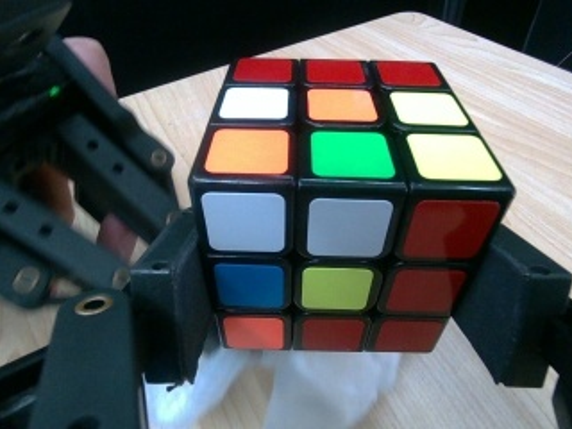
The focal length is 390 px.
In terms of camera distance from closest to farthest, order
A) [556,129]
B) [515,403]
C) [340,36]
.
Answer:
1. [515,403]
2. [556,129]
3. [340,36]

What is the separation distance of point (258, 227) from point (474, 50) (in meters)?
0.424

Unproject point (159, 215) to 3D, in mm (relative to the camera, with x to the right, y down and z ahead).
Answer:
(-38, 0, 119)

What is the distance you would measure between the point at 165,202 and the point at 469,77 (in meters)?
0.341

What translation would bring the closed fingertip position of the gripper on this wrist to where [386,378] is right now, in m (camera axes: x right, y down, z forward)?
(0.036, 0.069, 0.065)

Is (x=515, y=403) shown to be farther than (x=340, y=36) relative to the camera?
No

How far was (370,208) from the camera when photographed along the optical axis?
6.2 cm

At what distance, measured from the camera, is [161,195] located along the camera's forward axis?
0.399 ft

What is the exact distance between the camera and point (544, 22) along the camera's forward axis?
1.337 meters

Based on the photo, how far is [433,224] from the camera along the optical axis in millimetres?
65

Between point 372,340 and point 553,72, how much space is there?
386 mm

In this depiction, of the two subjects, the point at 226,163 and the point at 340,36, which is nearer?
the point at 226,163

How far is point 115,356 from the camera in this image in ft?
0.161

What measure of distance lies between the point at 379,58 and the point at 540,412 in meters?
0.351

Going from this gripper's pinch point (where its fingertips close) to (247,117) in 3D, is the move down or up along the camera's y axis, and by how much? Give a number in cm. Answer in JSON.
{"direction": "up", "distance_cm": 2.5}

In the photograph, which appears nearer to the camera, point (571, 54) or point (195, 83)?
point (195, 83)

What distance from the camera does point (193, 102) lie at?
1.246 feet

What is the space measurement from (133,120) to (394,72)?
8.2 centimetres

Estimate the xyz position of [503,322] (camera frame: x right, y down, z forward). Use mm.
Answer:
(37, 18, 65)

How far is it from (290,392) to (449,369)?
0.243ft

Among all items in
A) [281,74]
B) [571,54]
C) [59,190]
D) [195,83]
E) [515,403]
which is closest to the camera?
[281,74]

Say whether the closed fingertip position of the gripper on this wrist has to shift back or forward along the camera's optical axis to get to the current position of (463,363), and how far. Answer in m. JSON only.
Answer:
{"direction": "forward", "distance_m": 0.066}

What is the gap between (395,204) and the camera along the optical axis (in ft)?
0.203

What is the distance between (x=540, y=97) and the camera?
1.072 feet

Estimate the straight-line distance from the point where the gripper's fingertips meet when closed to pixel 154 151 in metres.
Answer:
0.061

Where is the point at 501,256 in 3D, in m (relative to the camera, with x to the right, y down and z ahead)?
(0.037, 0.007, 0.066)

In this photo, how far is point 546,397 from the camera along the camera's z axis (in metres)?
0.165
